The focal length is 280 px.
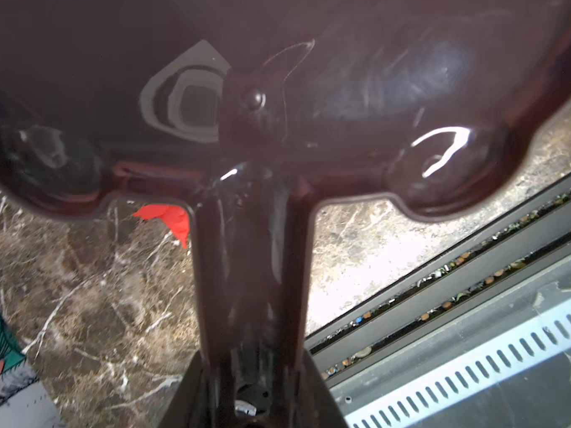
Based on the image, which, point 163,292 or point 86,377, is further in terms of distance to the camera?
point 86,377

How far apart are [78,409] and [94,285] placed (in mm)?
182

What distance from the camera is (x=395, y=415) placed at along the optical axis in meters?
0.33

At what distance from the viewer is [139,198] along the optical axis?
0.06 m

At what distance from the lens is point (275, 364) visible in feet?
0.25

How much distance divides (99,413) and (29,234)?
26.2 centimetres

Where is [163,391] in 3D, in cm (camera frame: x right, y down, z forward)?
(-16.5, 22.1, 36.8)

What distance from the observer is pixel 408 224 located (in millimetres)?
311

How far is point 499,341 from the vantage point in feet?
1.02

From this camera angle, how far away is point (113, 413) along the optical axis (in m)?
0.38

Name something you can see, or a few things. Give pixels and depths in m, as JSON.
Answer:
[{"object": "red scrap", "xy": [171, 219], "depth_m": 0.340}]

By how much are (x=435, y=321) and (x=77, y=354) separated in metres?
0.47

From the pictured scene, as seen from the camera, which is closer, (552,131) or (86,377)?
(552,131)

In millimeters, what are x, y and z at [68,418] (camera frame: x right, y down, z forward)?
(-323, 284, 393)

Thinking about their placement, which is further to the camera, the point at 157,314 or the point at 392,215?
the point at 157,314

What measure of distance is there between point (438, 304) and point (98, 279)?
0.41m

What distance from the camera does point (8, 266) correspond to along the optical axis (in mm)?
381

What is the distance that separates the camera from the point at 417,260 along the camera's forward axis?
1.030ft
